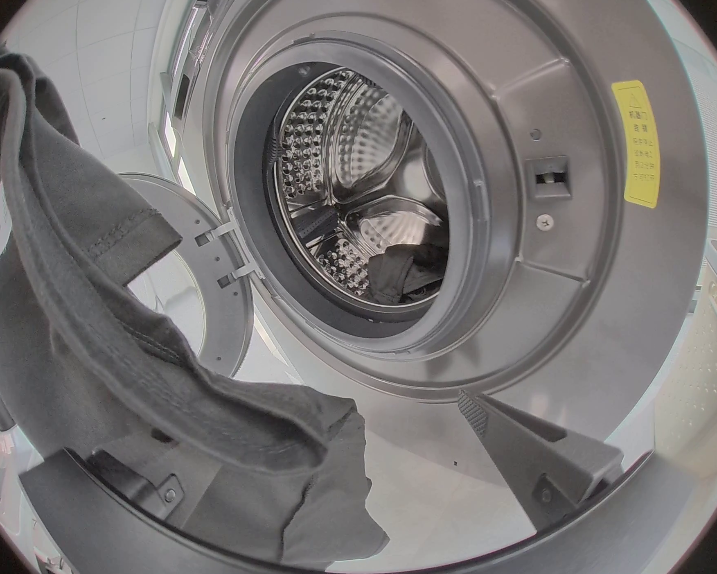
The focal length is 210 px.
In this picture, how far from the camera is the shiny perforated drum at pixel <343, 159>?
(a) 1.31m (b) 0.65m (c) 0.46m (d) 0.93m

c

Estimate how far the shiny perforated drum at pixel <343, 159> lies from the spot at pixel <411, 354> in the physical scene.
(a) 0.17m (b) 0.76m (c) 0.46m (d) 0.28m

c

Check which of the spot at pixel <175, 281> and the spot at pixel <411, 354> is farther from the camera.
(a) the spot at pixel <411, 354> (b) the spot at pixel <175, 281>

b

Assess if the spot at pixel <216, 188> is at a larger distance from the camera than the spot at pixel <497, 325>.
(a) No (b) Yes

b

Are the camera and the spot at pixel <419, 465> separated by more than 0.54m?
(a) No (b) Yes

a

